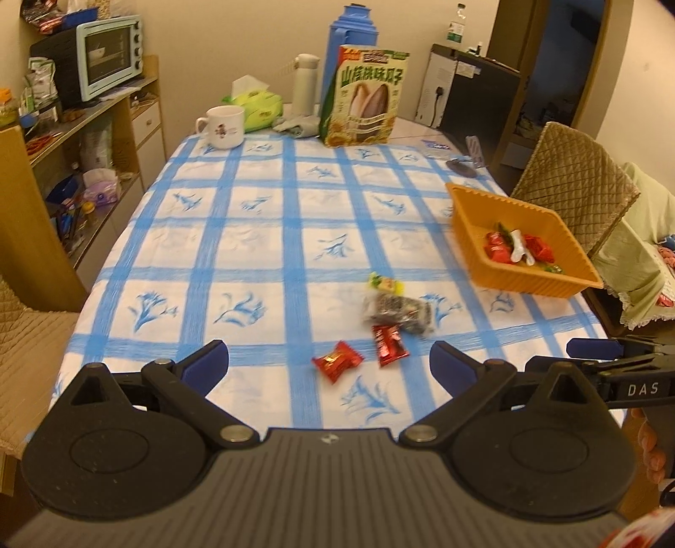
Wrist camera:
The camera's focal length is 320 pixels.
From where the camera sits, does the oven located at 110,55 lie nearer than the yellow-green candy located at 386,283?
Nope.

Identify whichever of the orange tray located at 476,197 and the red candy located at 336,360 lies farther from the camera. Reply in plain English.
My answer is the orange tray.

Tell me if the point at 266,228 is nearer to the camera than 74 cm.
Yep.

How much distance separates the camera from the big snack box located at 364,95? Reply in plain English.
62.9 cm or so.

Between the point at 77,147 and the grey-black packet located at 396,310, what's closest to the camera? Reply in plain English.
The grey-black packet located at 396,310 is nearer.

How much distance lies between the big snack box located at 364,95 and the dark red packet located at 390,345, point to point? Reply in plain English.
Roughly 55.8 cm.

